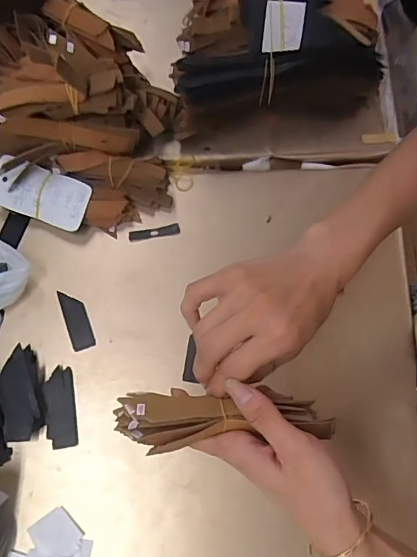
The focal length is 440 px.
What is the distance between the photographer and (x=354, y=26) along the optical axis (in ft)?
1.563

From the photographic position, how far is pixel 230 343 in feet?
0.946

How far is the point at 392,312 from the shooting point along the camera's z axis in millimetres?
431

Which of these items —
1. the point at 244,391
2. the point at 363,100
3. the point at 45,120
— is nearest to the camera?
the point at 244,391

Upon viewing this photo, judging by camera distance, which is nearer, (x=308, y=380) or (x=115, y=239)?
(x=308, y=380)

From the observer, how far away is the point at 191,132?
1.624ft

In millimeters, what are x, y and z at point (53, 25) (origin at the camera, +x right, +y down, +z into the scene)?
(-169, -270, 521)

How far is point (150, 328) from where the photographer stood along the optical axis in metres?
0.437

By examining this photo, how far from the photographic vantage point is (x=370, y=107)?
50.4 centimetres

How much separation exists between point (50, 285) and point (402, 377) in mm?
363

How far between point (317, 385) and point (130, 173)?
28.4 centimetres

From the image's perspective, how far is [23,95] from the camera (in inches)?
16.94

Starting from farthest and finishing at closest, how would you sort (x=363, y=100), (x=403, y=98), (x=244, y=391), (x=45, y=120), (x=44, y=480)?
(x=403, y=98) → (x=363, y=100) → (x=45, y=120) → (x=44, y=480) → (x=244, y=391)

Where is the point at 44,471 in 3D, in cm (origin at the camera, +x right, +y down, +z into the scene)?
(-15.5, 18.3, 39.3)

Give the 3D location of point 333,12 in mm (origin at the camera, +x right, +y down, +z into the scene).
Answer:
(121, -253, 468)

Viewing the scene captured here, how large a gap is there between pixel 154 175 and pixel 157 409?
260 millimetres

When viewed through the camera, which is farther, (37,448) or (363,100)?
(363,100)

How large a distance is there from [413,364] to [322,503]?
0.220 m

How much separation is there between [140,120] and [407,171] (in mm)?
265

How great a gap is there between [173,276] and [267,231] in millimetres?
110

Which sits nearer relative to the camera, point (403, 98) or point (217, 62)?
point (217, 62)

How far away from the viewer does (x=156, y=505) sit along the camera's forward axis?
1.248 ft

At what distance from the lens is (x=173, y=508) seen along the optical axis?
0.380m
